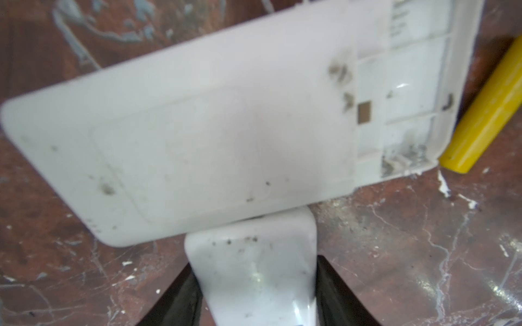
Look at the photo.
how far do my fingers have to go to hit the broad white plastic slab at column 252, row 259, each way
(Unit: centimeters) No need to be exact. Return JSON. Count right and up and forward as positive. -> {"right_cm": 0, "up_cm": 2, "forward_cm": -1}
